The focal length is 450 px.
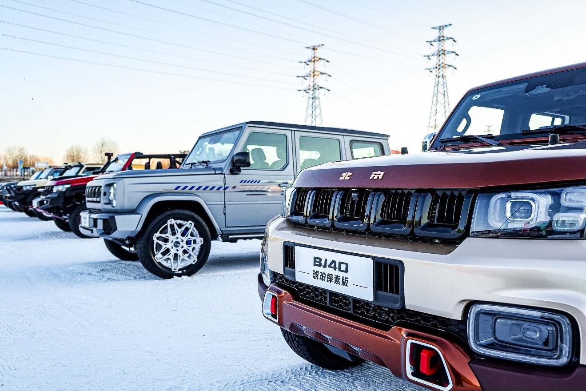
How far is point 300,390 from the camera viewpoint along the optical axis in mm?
2410

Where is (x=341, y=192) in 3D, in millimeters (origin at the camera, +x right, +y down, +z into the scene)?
(229, -14, 2121)

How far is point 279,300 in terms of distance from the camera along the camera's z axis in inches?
86.7

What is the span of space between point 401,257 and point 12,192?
56.5 ft

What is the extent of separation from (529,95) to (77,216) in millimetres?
8494

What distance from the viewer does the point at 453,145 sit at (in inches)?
111

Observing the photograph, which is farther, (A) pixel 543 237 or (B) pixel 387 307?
(B) pixel 387 307

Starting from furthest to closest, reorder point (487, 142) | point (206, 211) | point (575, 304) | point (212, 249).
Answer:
point (212, 249)
point (206, 211)
point (487, 142)
point (575, 304)

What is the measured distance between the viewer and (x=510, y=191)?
58.7 inches

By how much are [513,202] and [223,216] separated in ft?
14.6

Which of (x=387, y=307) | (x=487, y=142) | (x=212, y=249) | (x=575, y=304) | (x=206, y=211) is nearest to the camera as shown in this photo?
(x=575, y=304)

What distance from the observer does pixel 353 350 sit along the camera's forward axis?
5.96 feet

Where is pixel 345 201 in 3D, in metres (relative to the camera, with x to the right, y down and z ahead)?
(0.25, 0.03, 2.08)

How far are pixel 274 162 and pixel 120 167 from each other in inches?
184

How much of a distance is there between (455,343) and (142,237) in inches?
166

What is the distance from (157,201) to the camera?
16.9 feet

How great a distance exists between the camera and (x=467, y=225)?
5.06ft

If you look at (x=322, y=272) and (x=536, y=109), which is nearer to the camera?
(x=322, y=272)

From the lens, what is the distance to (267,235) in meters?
2.48

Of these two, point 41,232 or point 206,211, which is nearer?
point 206,211

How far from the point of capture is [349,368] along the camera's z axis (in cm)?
272

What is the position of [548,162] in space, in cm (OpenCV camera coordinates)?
(82, -11, 144)

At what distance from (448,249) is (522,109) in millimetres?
1782
